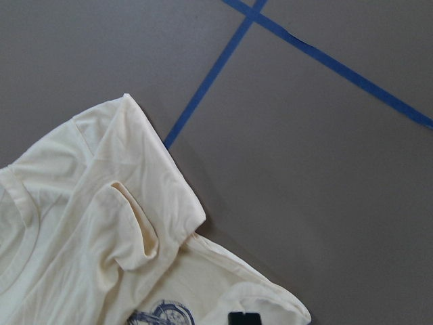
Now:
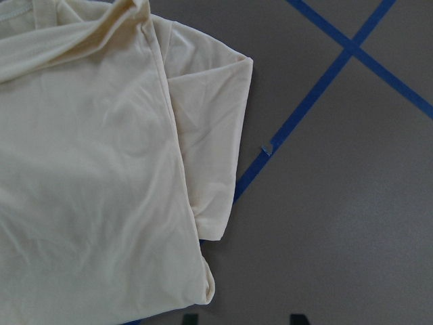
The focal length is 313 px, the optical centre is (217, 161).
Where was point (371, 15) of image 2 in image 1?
out of view
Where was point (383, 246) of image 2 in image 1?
out of view
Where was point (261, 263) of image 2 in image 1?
out of view
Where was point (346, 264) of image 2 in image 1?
out of view
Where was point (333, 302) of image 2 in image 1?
out of view
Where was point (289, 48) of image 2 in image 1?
out of view
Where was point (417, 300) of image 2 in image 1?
out of view
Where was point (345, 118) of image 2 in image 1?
out of view
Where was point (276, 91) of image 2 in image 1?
out of view
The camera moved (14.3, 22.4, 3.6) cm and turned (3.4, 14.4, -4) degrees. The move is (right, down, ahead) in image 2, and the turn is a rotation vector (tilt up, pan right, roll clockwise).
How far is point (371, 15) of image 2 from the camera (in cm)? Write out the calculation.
Same point in image 1: out of view, so can't triangulate
Depth by eye ≈ 29.3 cm
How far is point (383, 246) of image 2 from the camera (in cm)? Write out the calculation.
Same point in image 1: out of view, so can't triangulate
Depth by eye ≈ 27.6 cm
